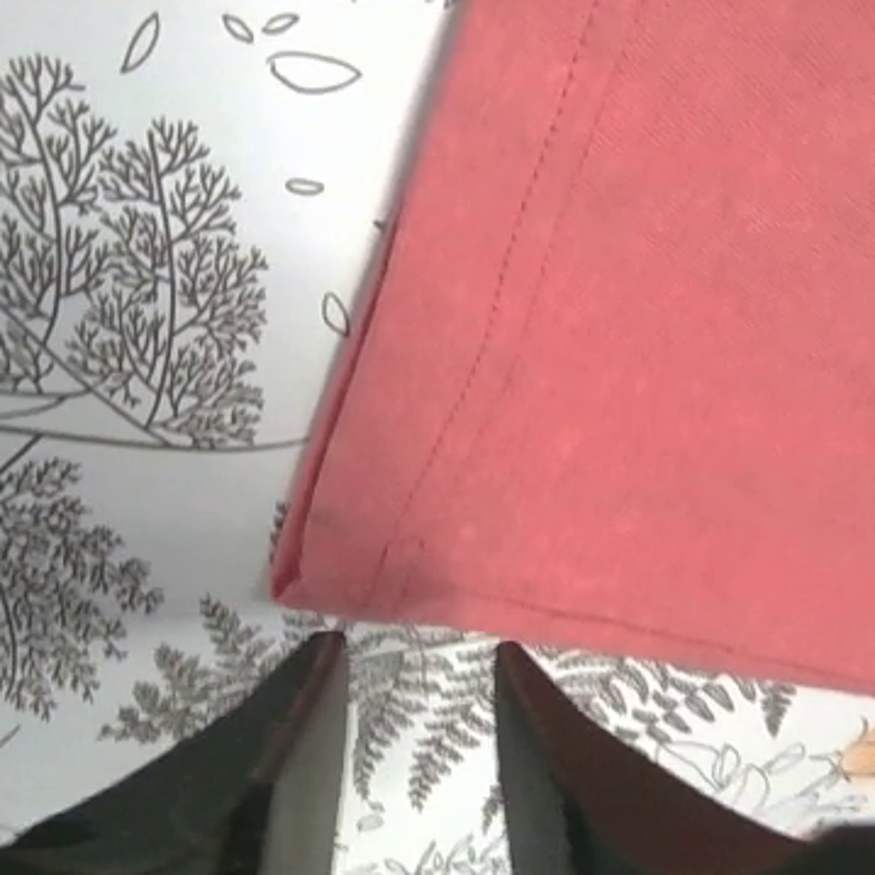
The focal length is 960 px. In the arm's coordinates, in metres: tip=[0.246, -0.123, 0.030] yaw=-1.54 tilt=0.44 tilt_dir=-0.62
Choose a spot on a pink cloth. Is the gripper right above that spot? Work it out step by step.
Pink cloth: pixel (786, 352)
Spot straight below the gripper: (388, 602)
Gap right in the picture ≈ 0.067 m
Gap up in the picture ≈ 0.039 m
Picture right, in the arm's axes = (cos(yaw), sin(yaw)) = (cos(-1.54), sin(-1.54)) = (0.031, -1.000)
Picture up, in the arm's axes = (-sin(yaw), cos(yaw)) = (1.000, 0.031)
Move = gap right × picture right + gap up × picture up = 0.067 × (0.031, -1.000) + 0.039 × (1.000, 0.031) = (0.041, -0.066) m
Target = tip + move = (0.246, -0.123) + (0.041, -0.066) = (0.287, -0.189) m
Length of the move = √(0.041² + (-0.066)²) = 0.078 m
Lined up (within 0.02 m)? 0.078 ≥ 0.02, so no
